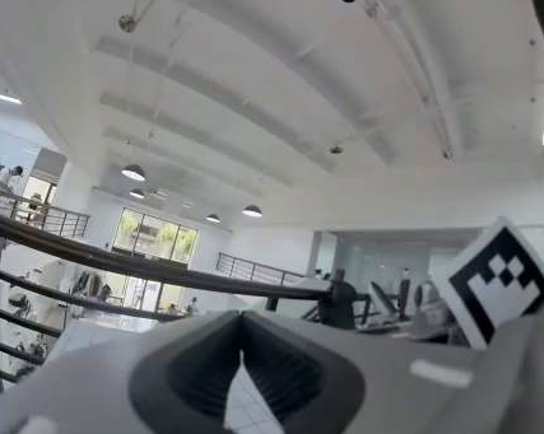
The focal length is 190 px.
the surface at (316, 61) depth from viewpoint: 2.15m
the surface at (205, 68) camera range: 2.44m
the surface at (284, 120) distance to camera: 3.52m
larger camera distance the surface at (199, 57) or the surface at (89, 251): the surface at (199, 57)
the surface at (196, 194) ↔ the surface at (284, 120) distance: 4.11m
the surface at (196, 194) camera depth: 6.26m
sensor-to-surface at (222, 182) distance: 5.88m
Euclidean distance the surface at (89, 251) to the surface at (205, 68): 3.17m
